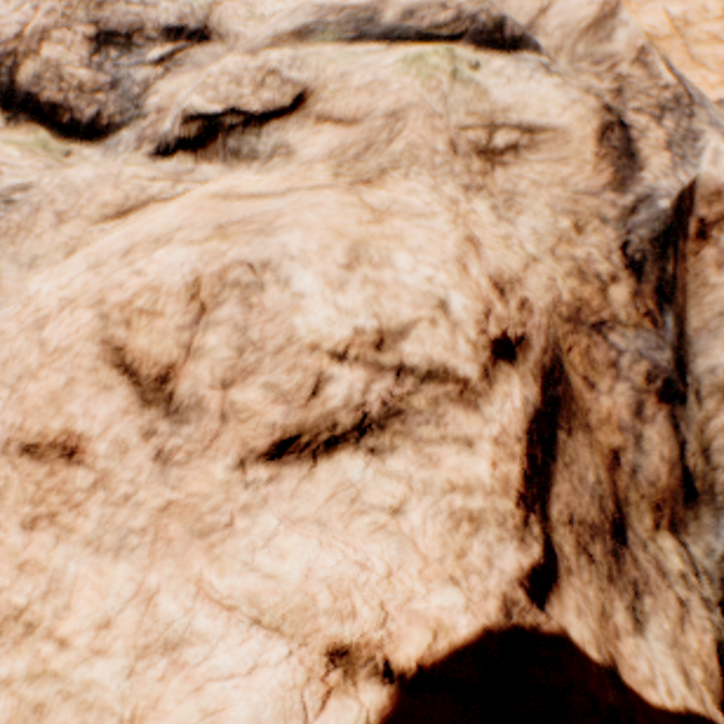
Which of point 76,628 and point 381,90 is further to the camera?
point 381,90

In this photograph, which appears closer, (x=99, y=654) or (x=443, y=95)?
(x=99, y=654)

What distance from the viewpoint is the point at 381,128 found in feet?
13.6

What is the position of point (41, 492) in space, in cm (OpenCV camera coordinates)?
(-122, 49, 270)

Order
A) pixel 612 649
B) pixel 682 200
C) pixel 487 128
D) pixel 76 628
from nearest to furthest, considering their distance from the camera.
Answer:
pixel 76 628 → pixel 612 649 → pixel 682 200 → pixel 487 128

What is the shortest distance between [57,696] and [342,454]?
1.21 meters

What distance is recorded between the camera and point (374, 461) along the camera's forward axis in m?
2.30

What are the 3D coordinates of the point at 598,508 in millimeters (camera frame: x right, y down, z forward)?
(900, 578, 2950)

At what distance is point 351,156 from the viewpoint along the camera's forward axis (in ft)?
13.6

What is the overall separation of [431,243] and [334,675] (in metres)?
1.55

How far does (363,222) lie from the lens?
2.81 meters

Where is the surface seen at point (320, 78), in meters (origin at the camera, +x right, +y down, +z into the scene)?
(-0.27, -1.60, 4.72)

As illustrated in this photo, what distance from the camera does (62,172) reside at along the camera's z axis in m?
4.98

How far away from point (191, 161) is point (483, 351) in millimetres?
2903

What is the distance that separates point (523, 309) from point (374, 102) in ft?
6.29

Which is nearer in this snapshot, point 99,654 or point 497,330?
point 99,654

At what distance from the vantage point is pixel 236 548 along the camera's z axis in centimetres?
218

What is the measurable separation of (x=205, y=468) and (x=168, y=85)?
396 cm

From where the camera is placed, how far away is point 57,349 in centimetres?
295

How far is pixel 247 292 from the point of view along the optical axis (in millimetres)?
2622

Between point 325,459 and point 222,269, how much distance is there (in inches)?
32.3

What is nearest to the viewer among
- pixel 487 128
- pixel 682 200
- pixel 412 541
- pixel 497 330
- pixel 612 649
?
pixel 412 541

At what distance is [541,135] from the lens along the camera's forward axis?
4268mm
